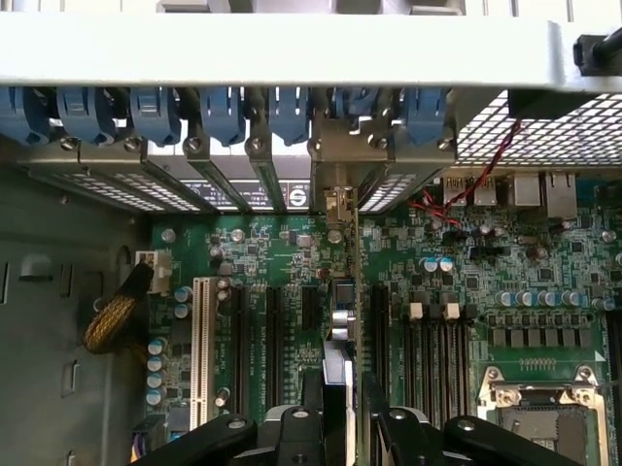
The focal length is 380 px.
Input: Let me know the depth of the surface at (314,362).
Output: ~22.6 centimetres
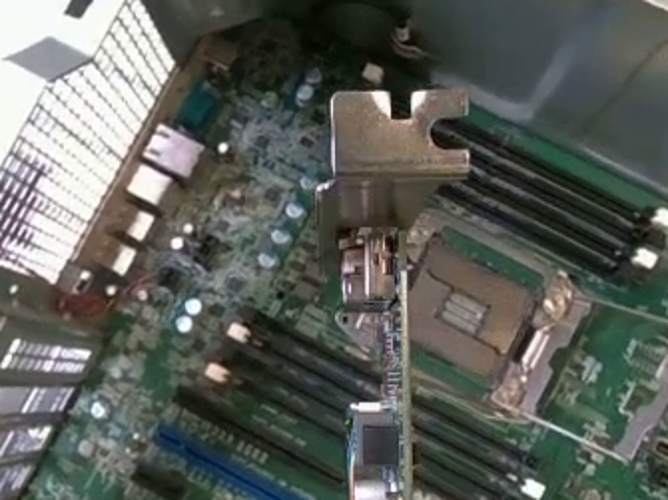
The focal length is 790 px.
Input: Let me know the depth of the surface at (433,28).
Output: ~34.5 centimetres
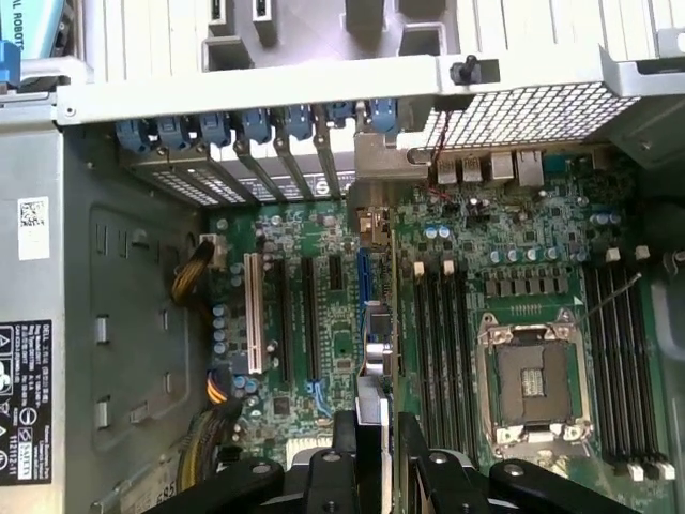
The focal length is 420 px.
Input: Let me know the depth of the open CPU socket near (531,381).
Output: ~30.0 centimetres
